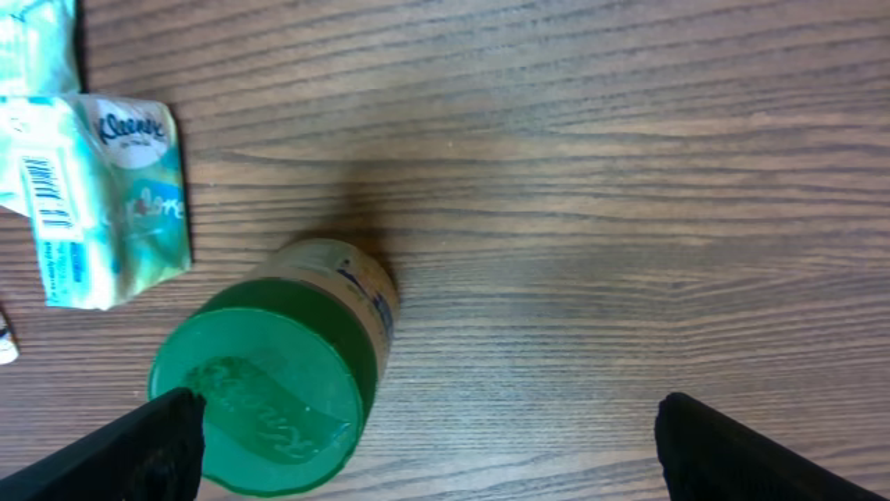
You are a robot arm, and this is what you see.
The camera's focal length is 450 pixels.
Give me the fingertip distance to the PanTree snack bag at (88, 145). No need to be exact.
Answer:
Right now, the PanTree snack bag at (88, 145) is 15cm from the gripper tips.
